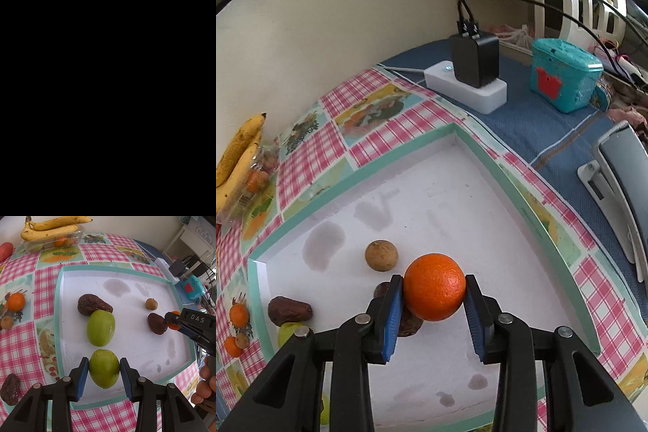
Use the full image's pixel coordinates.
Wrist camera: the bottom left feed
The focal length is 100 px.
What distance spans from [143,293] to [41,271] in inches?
9.26

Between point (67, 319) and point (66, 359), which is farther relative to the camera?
point (67, 319)

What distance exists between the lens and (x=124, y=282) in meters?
0.21

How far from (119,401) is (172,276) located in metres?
0.38

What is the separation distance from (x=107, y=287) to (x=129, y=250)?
9.07 inches

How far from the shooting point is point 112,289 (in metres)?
0.20

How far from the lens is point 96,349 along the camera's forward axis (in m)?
0.15

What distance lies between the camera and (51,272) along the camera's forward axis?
0.17 meters

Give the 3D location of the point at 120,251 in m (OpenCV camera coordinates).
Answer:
(0.043, -0.233, 0.265)

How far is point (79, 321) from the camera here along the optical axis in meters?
0.16

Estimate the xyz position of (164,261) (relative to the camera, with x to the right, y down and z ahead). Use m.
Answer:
(0.223, -0.253, 0.301)

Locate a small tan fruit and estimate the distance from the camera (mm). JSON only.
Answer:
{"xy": [151, 304], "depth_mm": 189}

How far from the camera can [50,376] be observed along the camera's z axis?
118 mm

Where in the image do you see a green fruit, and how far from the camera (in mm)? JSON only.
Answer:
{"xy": [104, 369], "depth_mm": 99}

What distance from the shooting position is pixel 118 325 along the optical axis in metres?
0.17

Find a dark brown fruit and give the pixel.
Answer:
(10, 390)

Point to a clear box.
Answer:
(54,243)

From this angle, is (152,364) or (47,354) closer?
(47,354)

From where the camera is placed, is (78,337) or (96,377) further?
(78,337)

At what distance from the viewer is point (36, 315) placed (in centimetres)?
14.1

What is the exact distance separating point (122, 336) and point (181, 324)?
0.10m
